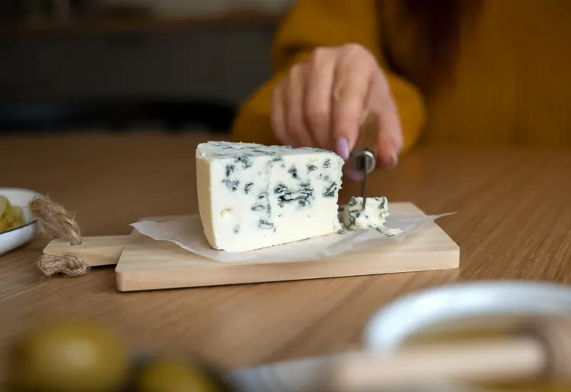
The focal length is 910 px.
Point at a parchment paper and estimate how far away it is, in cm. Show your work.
Position in the image: (282, 253)
Endpoints: (137, 230), (449, 214)
Span in the image = sqrt((449 - 137)^2 + (230 - 214)^2) = 312 px
Real span ≈ 21.0 cm
Depth = focal length * real span / span in the image = 910 * 21.0 / 312 = 61.2 cm
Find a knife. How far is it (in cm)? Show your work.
Position in the image: (364, 151)
Endpoints: (363, 207), (368, 111)
Span in the image = sqrt((368 - 363)^2 + (207 - 111)^2) = 96 px
Real span ≈ 7.6 cm
Depth = focal length * real span / span in the image = 910 * 7.6 / 96 = 72.0 cm
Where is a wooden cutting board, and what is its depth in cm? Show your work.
Position in the image: (202, 270)
Endpoints: (43, 251), (459, 254)
Span in the image = sqrt((459 - 43)^2 + (254 - 251)^2) = 416 px
Real span ≈ 26.4 cm
Depth = focal length * real span / span in the image = 910 * 26.4 / 416 = 57.8 cm
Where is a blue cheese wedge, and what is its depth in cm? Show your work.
Position in the image: (265, 193)
Endpoints: (198, 193), (337, 193)
Span in the image = 337 - 198 = 139 px
Real span ≈ 9.5 cm
Depth = focal length * real span / span in the image = 910 * 9.5 / 139 = 62.2 cm
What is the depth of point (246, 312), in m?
0.53
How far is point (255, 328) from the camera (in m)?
0.50
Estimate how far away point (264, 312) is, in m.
0.52
